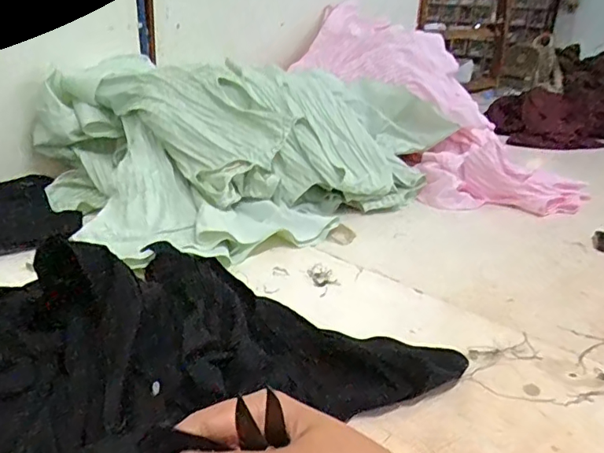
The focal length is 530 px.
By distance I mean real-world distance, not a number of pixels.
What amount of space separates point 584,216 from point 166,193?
0.85 metres

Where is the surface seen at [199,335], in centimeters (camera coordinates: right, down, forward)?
(-10.8, 11.5, 56.1)

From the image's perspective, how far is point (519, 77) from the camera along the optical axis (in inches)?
89.66

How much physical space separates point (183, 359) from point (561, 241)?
77.5cm

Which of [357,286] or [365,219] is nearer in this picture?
[357,286]

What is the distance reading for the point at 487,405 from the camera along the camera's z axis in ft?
1.91

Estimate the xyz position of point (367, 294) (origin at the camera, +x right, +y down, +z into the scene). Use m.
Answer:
(0.098, 0.101, 0.793)

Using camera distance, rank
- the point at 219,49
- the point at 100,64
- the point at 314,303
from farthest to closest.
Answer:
the point at 219,49 → the point at 100,64 → the point at 314,303

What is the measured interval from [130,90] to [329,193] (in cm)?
45.1

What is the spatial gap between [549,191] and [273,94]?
0.65 metres

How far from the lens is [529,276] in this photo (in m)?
0.87

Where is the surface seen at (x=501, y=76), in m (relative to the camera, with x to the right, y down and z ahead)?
(0.950, -0.714, 2.541)

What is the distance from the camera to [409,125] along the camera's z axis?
4.647 ft

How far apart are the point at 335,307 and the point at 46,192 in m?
0.63

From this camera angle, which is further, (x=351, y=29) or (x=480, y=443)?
(x=351, y=29)

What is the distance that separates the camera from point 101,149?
1.11 metres

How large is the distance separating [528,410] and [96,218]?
0.73 m

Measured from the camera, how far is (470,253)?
88.8 cm

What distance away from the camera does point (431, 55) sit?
1.43 meters

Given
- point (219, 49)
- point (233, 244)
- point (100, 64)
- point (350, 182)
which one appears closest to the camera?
point (233, 244)

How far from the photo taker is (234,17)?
142.4 centimetres

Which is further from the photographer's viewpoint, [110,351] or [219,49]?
[219,49]

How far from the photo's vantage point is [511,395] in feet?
1.98
